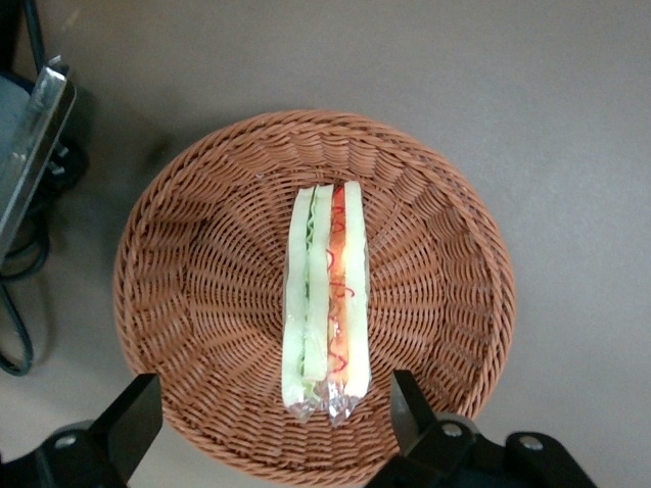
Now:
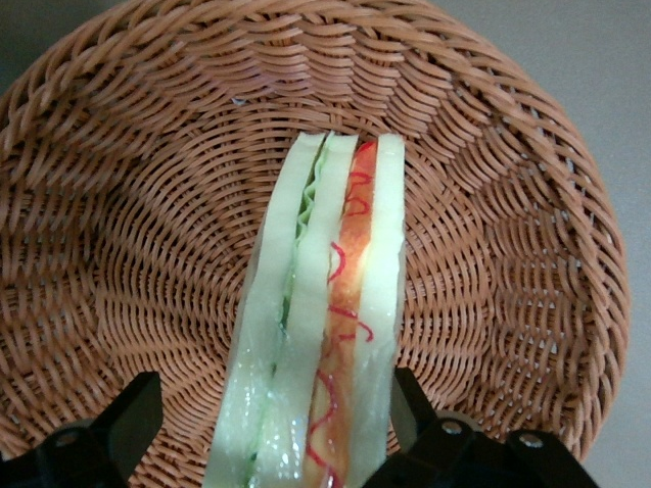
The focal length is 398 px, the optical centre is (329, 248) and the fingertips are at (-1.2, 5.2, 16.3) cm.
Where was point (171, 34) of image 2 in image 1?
[221, 153]
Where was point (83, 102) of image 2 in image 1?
[176, 196]
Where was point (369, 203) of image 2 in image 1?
[344, 224]
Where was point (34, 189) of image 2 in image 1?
[153, 250]
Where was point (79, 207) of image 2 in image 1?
[175, 256]
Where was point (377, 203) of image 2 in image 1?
[348, 223]
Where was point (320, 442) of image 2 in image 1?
[334, 346]
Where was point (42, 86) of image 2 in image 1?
[158, 194]
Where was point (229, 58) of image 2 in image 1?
[252, 156]
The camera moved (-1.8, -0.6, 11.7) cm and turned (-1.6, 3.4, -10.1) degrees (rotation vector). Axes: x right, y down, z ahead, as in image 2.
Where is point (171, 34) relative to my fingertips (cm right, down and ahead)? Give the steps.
Same point in image 1: (221, 153)
Lens distortion: small
Corrected for the turn = (221, 153) rotated by (1.6, -3.4, 10.1) degrees = (214, 119)
Disparity in y = 119 − 34 = 85 px
Pixels from centre = 119 − 248 = -129 px
Depth = (focal length × move down − pixels from centre × move ahead) ÷ disparity = (398 × (-0.6) − (-129) × 11.7) ÷ 85 = (-238.8 − (-1509.3)) ÷ 85 = 1270.5 ÷ 85 = 14.9 cm
Right of the camera = (x − centre x) × depth ÷ focal length = (171 − 329) × 14.9 ÷ 398 = -5.9 cm
Down from the camera = (y − centre y) × depth ÷ focal length = (34 − 248) × 14.9 ÷ 398 = -8.0 cm
From the fingertips = (right, down, depth) − fingertips = (-5.9, -8.0, 14.9) − (-1.2, 5.2, 16.3) = (-4.7, -13.2, -1.4) cm
Would the fingertips close on that exact spot? no
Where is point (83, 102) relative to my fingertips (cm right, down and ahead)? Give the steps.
Same point in image 1: (176, 196)
Lens distortion: small
Corrected for the turn = (176, 196) rotated by (1.6, -3.4, 10.1) degrees = (160, 154)
Disparity in x = 160 − 83 = 77 px
Pixels from centre = 160 − 329 = -169 px
Depth = (focal length × move right − pixels from centre × move ahead) ÷ disparity = (398 × (-1.8) − (-169) × 11.7) ÷ 77 = (-716.4 − (-1977.3)) ÷ 77 = 1260.9 ÷ 77 = 16.4 cm
Right of the camera ≈ -10.3 cm
Down from the camera ≈ -6.1 cm
From the fingertips = (right, down, depth) − fingertips = (-10.3, -6.1, 16.4) − (-1.2, 5.2, 16.3) = (-9.1, -11.3, 0.1) cm
Would the fingertips close on that exact spot? no
